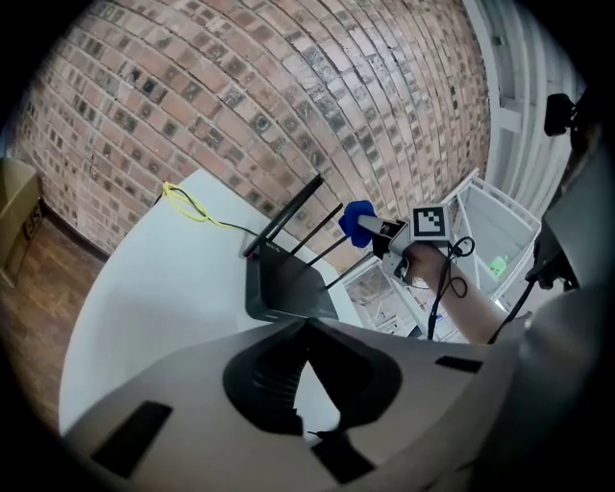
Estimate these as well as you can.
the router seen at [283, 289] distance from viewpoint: 26.2 centimetres
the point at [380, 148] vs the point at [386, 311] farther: the point at [386, 311]
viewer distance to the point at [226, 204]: 36.0 centimetres
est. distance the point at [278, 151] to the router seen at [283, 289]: 39.8 centimetres
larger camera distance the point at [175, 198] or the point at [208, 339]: the point at [175, 198]
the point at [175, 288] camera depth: 14.3 centimetres
